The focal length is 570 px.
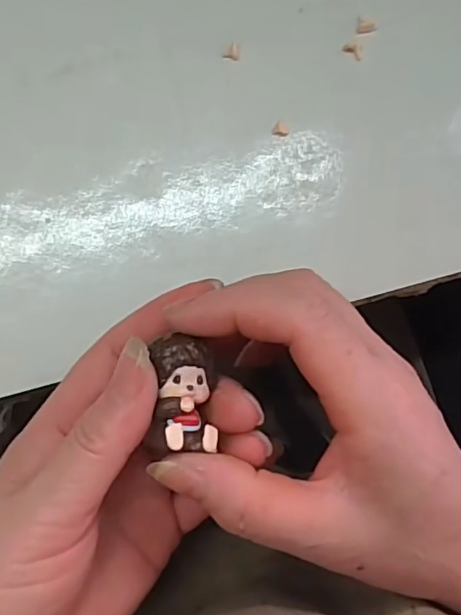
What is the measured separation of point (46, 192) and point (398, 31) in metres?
0.171

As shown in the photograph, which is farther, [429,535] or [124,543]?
[124,543]

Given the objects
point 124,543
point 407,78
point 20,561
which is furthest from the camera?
point 407,78

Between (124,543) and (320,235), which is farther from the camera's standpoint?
(320,235)

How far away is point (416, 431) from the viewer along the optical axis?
17.6cm

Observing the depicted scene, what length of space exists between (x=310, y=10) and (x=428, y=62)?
0.188 ft

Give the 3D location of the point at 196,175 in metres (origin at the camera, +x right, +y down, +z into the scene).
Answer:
(-0.015, -0.059, 0.252)

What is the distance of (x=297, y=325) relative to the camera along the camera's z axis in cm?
17.2

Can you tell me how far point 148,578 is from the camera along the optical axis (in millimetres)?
215

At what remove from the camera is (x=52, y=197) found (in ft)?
0.830

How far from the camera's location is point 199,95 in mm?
250

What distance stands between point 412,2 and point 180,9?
104 millimetres

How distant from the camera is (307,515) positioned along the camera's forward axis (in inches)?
6.98

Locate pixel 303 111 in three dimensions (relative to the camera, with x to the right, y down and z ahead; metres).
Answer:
(0.032, -0.087, 0.250)

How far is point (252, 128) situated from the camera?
250 millimetres

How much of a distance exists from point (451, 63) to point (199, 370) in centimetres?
18.0

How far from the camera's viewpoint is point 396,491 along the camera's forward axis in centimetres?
17.3

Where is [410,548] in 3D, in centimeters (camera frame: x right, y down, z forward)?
(5.7, 7.6, 17.8)

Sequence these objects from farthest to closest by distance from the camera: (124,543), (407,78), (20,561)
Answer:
(407,78) > (124,543) > (20,561)

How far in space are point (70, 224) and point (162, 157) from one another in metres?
0.050

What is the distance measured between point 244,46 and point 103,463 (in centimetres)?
18.5

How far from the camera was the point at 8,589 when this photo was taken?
167 millimetres
